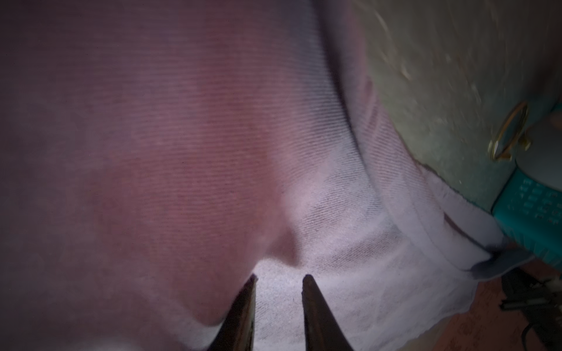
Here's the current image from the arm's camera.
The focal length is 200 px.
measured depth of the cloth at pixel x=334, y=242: 118mm
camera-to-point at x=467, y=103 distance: 156mm
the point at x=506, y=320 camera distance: 521mm
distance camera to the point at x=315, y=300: 76mm
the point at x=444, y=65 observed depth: 122mm
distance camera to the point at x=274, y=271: 105mm
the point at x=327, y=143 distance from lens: 91mm
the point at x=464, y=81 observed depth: 142mm
